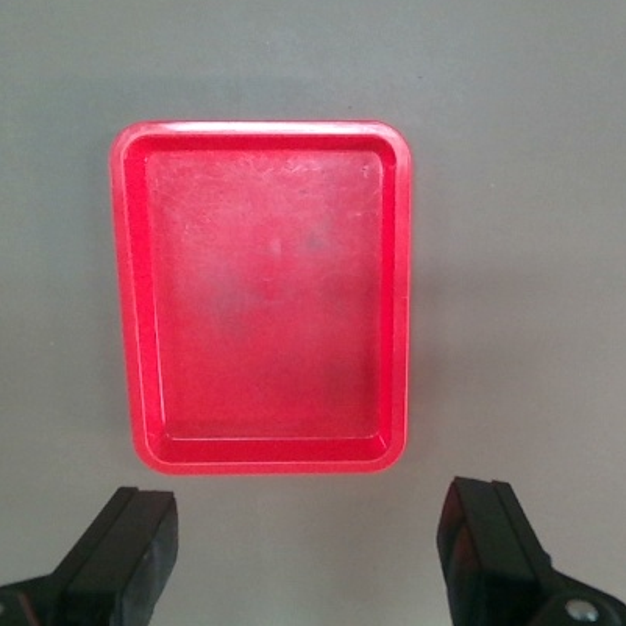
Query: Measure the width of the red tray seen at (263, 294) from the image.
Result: Approx. 26.6 cm.
